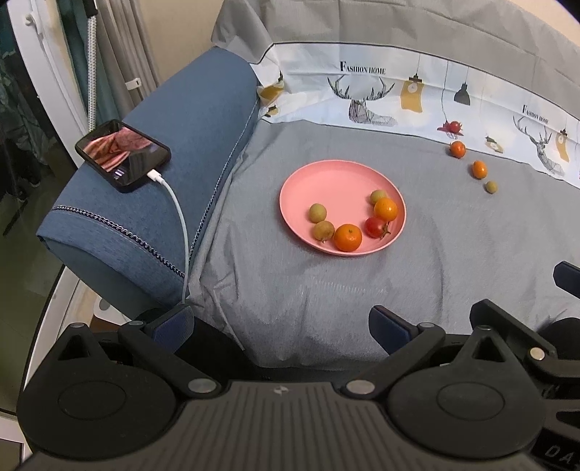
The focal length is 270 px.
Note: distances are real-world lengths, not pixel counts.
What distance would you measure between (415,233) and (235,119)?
0.388 m

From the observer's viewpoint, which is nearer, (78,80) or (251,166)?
(251,166)

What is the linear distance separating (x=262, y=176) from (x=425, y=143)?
0.391 meters

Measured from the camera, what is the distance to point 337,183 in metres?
0.455

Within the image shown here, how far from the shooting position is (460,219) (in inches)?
15.94

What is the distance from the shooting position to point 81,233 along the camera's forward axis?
22.3 centimetres

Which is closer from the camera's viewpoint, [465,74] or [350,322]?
[350,322]

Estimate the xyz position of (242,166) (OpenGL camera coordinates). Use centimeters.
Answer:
(-7.9, 14.3, -49.6)

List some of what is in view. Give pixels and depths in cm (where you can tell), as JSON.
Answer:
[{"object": "white charging cable", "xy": [183, 224]}, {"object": "red tomato", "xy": [376, 226], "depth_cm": 38.0}, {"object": "small green fruit", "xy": [491, 186], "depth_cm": 43.5}, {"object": "phone", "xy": [123, 155], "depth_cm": 27.5}, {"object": "pink plate", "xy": [326, 180], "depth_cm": 45.8}]

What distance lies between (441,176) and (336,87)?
381mm

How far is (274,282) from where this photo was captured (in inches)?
13.97

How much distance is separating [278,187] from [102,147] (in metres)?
0.290

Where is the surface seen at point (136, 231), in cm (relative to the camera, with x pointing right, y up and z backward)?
(-15.6, 1.1, -25.4)

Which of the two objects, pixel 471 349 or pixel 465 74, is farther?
pixel 465 74

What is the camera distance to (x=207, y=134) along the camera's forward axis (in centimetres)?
38.7

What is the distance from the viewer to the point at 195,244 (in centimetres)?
36.0

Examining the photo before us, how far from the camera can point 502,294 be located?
0.315m

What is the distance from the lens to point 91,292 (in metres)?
0.872
